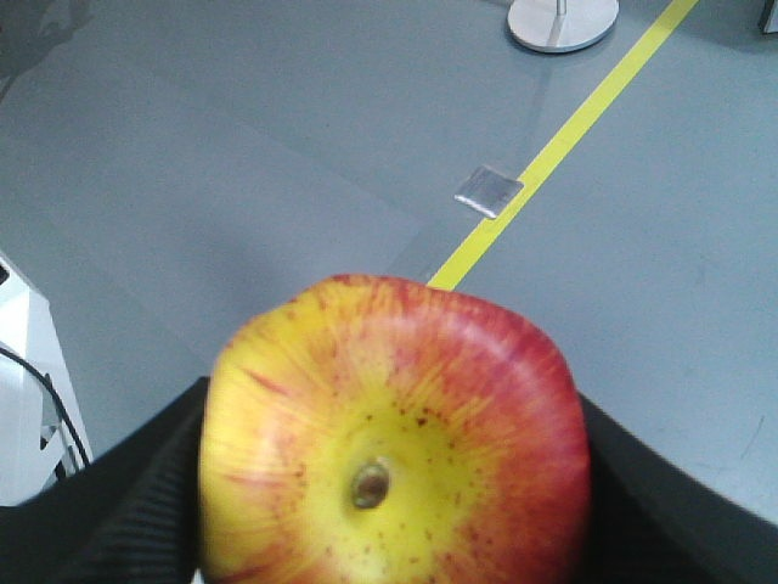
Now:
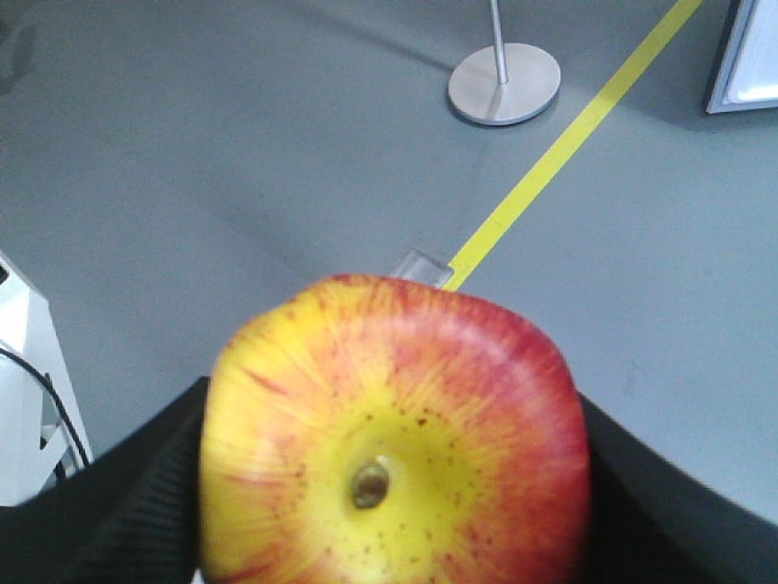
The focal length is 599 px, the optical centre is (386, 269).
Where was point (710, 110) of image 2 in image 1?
[768, 29]
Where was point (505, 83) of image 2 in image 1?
[563, 14]
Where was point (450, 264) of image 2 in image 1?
[519, 179]
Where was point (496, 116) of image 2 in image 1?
[557, 44]
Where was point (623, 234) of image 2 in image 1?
[686, 145]
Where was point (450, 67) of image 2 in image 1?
[508, 3]
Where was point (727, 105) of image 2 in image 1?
out of view
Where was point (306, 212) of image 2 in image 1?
[375, 136]
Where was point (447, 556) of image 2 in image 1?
moved
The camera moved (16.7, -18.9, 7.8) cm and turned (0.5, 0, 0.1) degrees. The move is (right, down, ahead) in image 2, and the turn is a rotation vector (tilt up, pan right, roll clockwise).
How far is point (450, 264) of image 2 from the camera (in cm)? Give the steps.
Same point in image 1: (519, 179)
Lens distortion: small
Without the rotation = (519, 179) rotated by (-0.5, 0, -0.1) degrees = (519, 184)
Shift in y = 184 − 264 = -80 px
Pixels from centre = 184 − 269 = -85 px
Depth = (focal length × move down − pixels from centre × move ahead) / shift = (599 × (-18.9) − (-85) × 7.8) / (-80) = (-11321.1 − (-663)) / (-80) = -10658.1 / (-80) = 133.2 cm
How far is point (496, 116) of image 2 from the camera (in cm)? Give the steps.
Same point in image 1: (557, 44)
Lens distortion: small
Without the rotation = (557, 44) rotated by (-0.5, 0, -0.1) degrees = (556, 50)
Shift in y = 50 − 116 = -66 px
Pixels from centre = 50 − 269 = -219 px
Depth = (focal length × move down − pixels from centre × move ahead) / shift = (599 × (-18.9) − (-219) × 7.8) / (-66) = (-11321.1 − (-1708.2)) / (-66) = -9612.9 / (-66) = 145.7 cm
